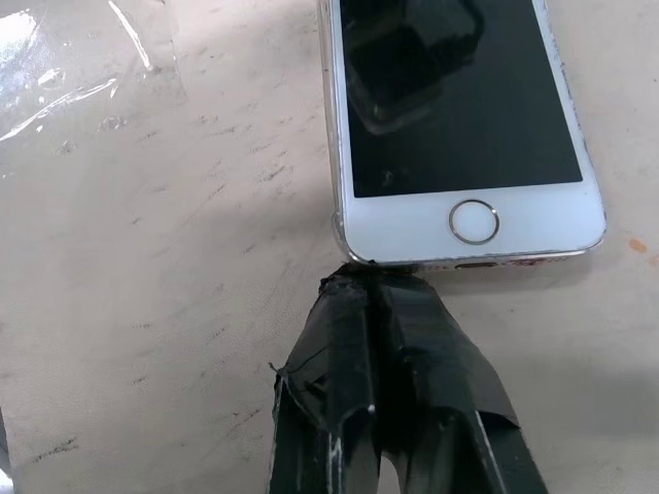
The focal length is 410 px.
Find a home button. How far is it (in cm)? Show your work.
Pixel: (473, 221)
Edge pixels: (449, 222), (498, 222)
Size in pixels = 498 - 449 = 49 px
True size ~ 1.1 cm
Distance = focal length * true size / size in pixels = 410 * 1.1 / 49 = 9.2 cm
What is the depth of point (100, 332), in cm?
10.6
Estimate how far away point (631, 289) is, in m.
0.093
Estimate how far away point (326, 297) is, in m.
0.084
